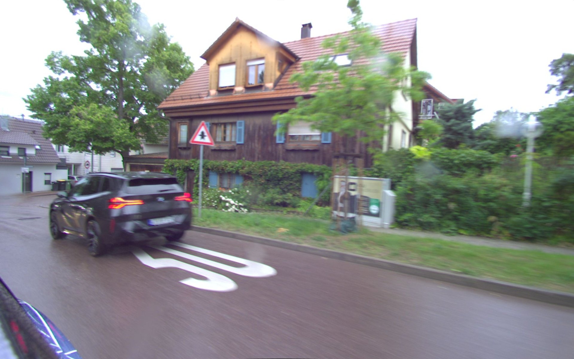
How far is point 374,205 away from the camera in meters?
9.46

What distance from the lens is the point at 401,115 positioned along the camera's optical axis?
673 centimetres

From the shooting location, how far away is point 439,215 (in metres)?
8.65

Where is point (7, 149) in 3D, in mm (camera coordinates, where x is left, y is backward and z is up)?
(24775, -26872, 2555)

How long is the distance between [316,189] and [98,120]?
1346 centimetres

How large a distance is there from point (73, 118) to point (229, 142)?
1206 centimetres

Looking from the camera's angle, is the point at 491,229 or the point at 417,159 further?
the point at 417,159

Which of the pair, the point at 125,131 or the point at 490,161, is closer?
the point at 490,161

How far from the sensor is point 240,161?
50.3 feet

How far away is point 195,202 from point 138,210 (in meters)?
1.08

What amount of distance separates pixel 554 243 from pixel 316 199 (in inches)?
306

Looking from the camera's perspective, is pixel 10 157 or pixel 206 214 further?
pixel 10 157

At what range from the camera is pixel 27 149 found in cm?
2839

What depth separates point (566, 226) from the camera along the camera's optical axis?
7185 millimetres

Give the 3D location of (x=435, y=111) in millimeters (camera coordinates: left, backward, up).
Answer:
(-6580, -12801, 2795)

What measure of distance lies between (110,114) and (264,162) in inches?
505

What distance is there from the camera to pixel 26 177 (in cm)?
2869

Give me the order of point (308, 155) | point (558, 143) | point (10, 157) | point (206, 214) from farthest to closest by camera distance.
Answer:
point (10, 157)
point (308, 155)
point (558, 143)
point (206, 214)

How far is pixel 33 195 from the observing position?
28.8 meters

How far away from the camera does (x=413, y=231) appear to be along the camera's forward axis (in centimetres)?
885

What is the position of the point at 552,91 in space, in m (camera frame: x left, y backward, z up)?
(-13.63, -15.08, 4.25)

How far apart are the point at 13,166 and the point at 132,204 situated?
1234 inches

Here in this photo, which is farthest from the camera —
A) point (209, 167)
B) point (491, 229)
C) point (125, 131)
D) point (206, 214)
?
point (125, 131)
